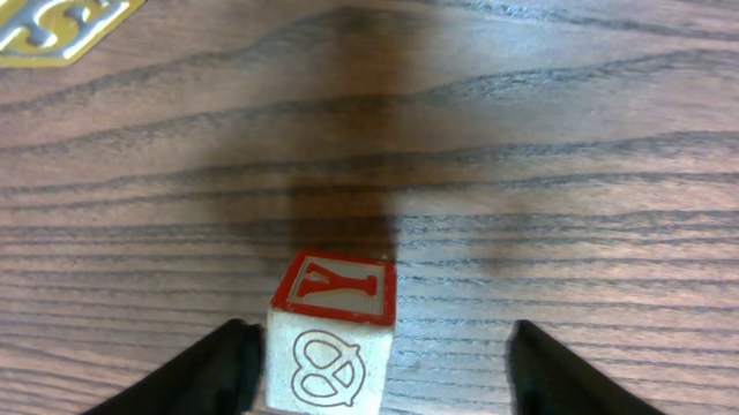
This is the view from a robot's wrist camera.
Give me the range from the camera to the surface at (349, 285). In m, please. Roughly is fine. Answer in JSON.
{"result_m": 0.10}
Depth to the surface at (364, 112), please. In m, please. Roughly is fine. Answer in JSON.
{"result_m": 0.10}
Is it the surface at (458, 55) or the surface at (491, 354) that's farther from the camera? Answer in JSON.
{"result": "surface at (491, 354)"}
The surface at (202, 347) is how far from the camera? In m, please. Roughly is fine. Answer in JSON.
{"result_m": 0.08}
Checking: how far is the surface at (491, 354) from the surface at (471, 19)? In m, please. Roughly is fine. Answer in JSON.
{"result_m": 0.10}
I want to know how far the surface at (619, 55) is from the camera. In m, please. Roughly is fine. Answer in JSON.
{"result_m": 0.09}
